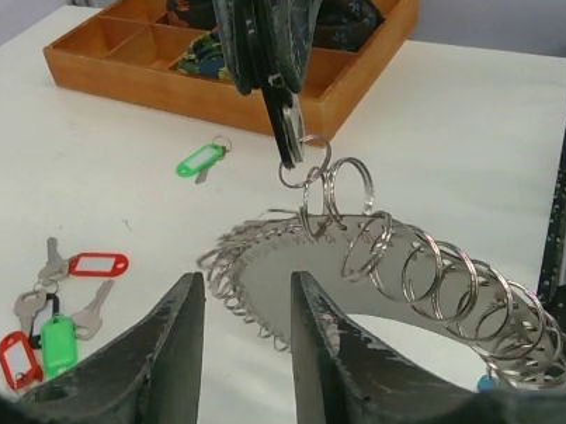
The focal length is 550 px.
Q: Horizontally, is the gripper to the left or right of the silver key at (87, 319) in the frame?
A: Right.
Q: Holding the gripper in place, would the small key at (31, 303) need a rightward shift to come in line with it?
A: Yep.
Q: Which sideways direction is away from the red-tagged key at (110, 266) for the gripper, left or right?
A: Right.
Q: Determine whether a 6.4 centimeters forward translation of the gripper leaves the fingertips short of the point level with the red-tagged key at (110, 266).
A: Yep.
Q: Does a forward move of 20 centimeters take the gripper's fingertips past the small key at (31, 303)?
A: Yep.
